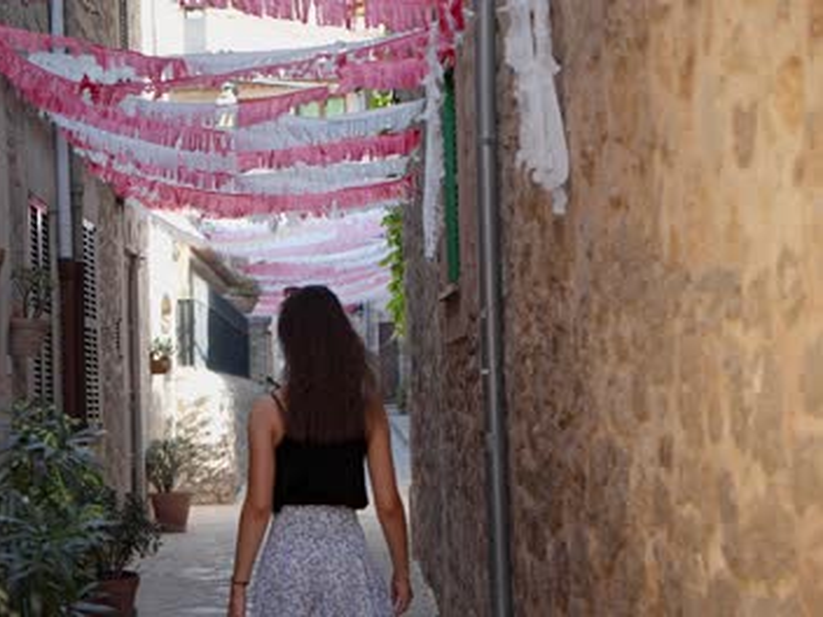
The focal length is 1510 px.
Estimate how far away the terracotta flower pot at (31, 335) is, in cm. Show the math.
Opposite edges: (7, 337), (48, 337)
True span ≈ 21.8 cm
Span in pixels = 48 - 7 = 41 px
Distance = focal length * true span / span in pixels = 1510 * 21.8 / 41 = 802.9 cm
